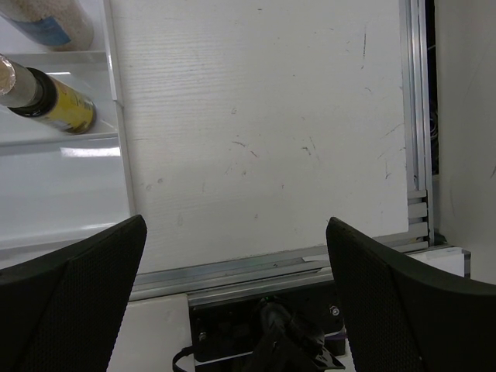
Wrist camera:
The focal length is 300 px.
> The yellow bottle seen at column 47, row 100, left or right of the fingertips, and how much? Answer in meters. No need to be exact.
Left 0.14 meters
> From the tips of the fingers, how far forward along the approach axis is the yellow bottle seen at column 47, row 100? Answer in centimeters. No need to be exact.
About 11 centimeters
